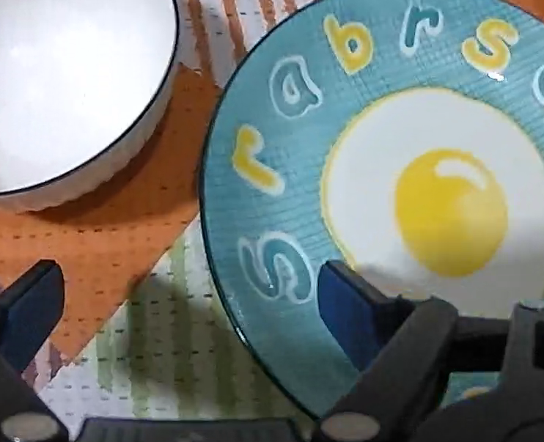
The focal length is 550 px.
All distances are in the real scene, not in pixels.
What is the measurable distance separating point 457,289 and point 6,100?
20.2 cm

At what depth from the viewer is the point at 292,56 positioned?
214 mm

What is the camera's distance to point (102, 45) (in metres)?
0.210

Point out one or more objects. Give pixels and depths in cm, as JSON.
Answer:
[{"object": "teal plate", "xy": [429, 186], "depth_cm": 21.9}, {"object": "patchwork tablecloth", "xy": [63, 245], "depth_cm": 20.5}, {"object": "white bowl", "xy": [22, 75], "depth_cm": 21.2}]

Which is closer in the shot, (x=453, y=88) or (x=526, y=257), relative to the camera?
(x=526, y=257)

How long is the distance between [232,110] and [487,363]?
0.133 meters

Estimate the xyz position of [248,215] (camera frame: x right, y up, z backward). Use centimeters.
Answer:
(-0.8, 0.2, -19.4)

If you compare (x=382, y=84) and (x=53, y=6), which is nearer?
(x=53, y=6)

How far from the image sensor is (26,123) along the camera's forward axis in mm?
213

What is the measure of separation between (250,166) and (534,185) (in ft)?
0.417

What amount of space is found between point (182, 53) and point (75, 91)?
0.054 metres

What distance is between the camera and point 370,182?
0.218 m

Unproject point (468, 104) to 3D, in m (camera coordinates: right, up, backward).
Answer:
(0.090, 0.050, -0.234)

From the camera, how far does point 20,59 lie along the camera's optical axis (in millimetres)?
210

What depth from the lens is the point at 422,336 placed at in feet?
0.299

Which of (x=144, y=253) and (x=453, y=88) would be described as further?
(x=453, y=88)

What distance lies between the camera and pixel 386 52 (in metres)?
0.233

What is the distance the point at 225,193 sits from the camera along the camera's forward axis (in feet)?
0.620
